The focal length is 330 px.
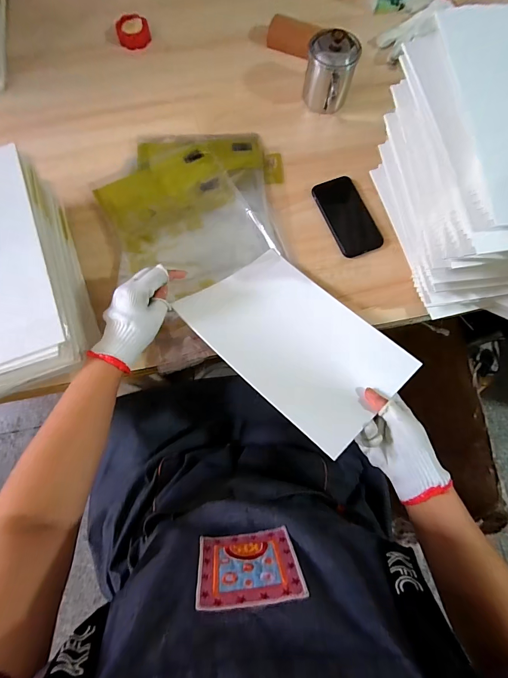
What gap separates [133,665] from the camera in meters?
0.193

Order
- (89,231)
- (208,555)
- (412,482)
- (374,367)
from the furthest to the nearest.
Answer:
(89,231)
(374,367)
(412,482)
(208,555)

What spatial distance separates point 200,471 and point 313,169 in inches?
22.08

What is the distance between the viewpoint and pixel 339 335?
0.473 meters

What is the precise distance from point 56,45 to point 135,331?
67.3 cm

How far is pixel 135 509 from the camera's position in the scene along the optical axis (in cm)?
48.7

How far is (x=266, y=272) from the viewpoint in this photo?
533 millimetres

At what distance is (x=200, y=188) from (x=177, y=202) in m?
0.050

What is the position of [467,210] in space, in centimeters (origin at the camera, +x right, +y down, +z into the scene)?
(21.8, -13.1, 33.9)

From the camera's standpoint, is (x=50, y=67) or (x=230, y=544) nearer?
(x=230, y=544)

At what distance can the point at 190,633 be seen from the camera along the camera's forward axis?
21.2cm

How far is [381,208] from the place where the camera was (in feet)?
1.893

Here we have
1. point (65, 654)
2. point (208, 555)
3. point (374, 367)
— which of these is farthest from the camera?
point (374, 367)

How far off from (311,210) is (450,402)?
0.687m

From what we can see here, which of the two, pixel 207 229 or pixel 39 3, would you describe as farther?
pixel 39 3

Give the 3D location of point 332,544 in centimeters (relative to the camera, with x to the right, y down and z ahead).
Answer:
(6.9, 18.1, 29.3)

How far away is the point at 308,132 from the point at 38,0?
1.976ft

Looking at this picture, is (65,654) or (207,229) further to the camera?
(207,229)

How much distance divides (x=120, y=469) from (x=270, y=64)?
798 millimetres

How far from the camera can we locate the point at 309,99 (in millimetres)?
633

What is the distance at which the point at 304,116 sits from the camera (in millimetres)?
648

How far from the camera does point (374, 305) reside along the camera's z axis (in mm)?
549

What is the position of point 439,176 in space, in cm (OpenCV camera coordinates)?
(21.4, -18.6, 38.2)
